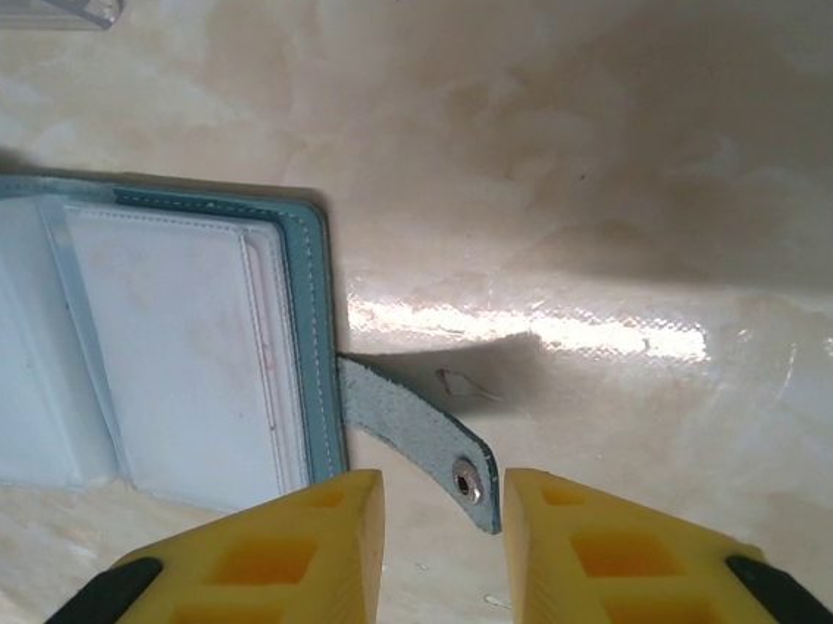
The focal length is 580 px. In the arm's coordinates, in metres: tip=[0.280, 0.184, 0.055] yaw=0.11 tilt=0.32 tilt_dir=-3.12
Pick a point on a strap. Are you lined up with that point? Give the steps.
Strap: pixel (384, 407)
Going straight down, the gripper lands at: (507, 351)
Error right in the picture ≈ -0.029 m
Error up in the picture ≈ -0.019 m
Picture right, in the arm's axes = (cos(yaw), sin(yaw)) = (cos(0.11), sin(0.11)) = (0.994, 0.110)
Picture up, in the arm's axes = (-sin(yaw), cos(yaw)) = (-0.110, 0.994)
Move = error right · picture right + error up · picture up = -0.029 · (0.994, 0.110) + (-0.019) · (-0.110, 0.994) = (-0.027, -0.022) m
New position = tip + move = (0.280, 0.184) + (-0.027, -0.022) = (0.253, 0.162) m
Length of the move = √((-0.027)² + (-0.022)²) = 0.035 m
Lined up (within 0.02 m)? 0.035 ≥ 0.02, so no
